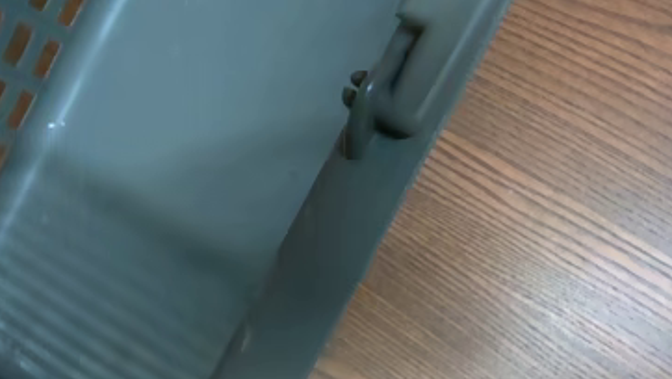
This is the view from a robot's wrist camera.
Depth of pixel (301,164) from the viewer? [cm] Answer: 38
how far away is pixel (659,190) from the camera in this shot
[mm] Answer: 354
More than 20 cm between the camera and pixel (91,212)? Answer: yes
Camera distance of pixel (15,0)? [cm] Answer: 35
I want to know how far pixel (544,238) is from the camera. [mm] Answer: 364
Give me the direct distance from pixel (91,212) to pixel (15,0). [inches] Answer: 5
